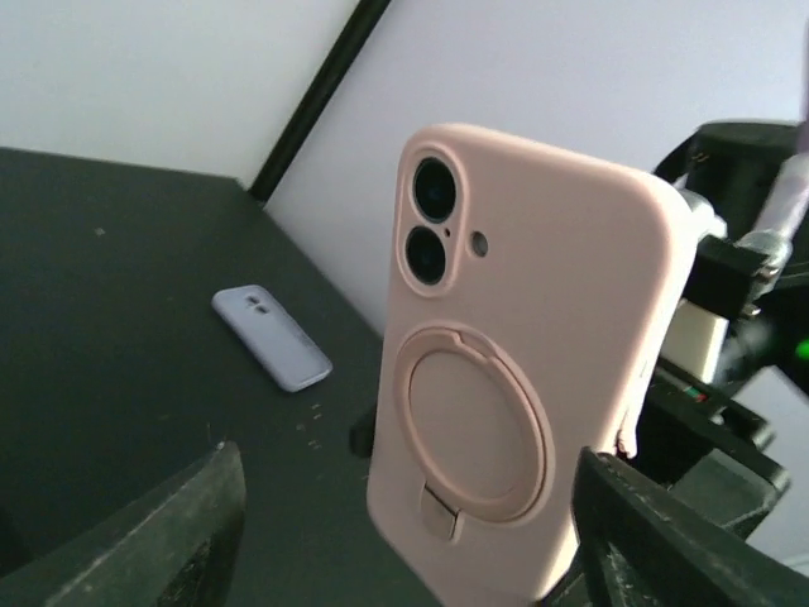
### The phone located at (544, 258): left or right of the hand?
right

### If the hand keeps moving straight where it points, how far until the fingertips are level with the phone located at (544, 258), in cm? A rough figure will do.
3 centimeters

